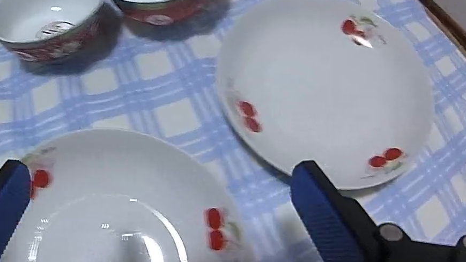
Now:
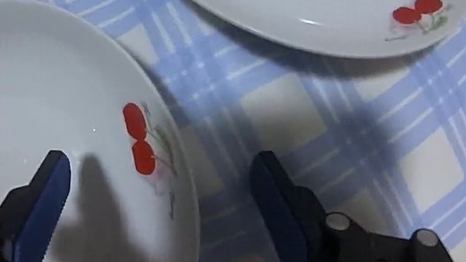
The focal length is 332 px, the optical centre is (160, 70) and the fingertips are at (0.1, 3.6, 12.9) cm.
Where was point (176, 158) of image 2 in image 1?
[242, 240]
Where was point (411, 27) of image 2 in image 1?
[378, 169]
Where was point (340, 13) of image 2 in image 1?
[336, 160]
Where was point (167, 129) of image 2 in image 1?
[238, 223]
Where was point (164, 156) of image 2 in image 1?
[233, 239]
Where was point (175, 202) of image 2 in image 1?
out of view
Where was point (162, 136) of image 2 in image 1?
[234, 227]
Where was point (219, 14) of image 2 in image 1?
[266, 159]
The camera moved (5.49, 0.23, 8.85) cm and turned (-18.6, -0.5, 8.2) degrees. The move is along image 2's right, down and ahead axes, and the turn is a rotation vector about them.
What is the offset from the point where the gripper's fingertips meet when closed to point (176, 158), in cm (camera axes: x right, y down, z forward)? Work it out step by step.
Match in image 1: (242, 240)
Lens distortion: too large to triangulate
Estimated depth ≈ 11.2 cm
Right of the camera = (x − centre x) × depth / focal length = (176 − 160) × 11.2 / 332 = 0.5 cm
Down from the camera = (y − centre y) × depth / focal length = (158 − 70) × 11.2 / 332 = 3.0 cm
From the fingertips = (right, down, depth) − fingertips = (0.5, 3.0, 11.2) − (0.1, 3.6, 12.9) = (0.4, -0.6, -1.7) cm
Would closing now pinch that exact spot? maybe
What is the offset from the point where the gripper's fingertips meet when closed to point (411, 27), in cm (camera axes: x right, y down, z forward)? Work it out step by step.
Match in image 1: (378, 169)
Lens distortion: too large to triangulate
Estimated depth ≈ 11.3 cm
Right of the camera ≈ 10.9 cm
Down from the camera ≈ -1.9 cm
From the fingertips = (right, down, depth) − fingertips = (10.9, -1.9, 11.3) − (0.1, 3.6, 12.9) = (10.8, -5.5, -1.6) cm
Would closing now pinch that exact spot? no
